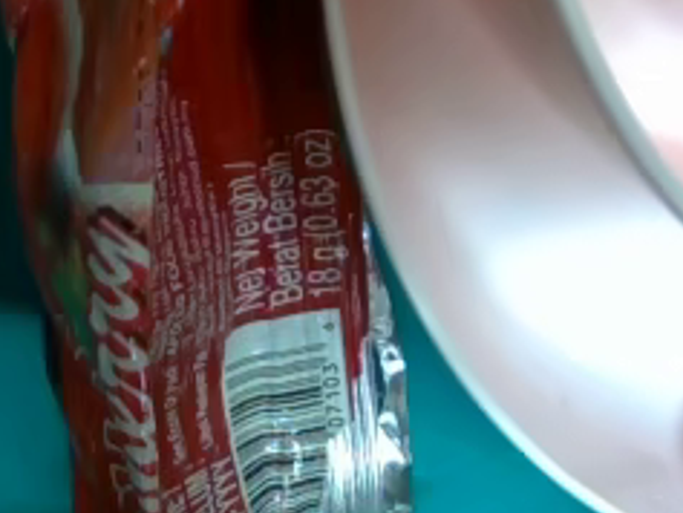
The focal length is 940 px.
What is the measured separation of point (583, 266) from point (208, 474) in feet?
0.185

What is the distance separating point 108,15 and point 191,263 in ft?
0.092

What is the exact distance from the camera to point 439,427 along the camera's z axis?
0.139m

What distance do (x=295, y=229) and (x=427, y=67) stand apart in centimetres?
2.2

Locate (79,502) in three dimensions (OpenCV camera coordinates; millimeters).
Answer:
(-35, 33, 121)

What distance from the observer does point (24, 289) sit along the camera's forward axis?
0.368 feet

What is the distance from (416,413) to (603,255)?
0.033 meters

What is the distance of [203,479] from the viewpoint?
0.342ft

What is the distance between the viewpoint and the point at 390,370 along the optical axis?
4.80 inches

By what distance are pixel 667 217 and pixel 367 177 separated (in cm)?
5.4

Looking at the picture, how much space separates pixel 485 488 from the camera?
0.145 meters

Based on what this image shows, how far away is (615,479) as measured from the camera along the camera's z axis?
0.127 m

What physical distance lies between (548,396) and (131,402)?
2.28 inches

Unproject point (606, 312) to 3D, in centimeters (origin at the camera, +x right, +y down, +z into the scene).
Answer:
(3.4, 0.7, 13.3)

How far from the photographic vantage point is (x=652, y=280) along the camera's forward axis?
0.444ft

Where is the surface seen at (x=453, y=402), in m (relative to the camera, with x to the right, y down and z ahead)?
(0.015, 0.021, 0.139)

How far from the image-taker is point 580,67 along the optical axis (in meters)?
0.069

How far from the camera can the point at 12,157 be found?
0.328 feet
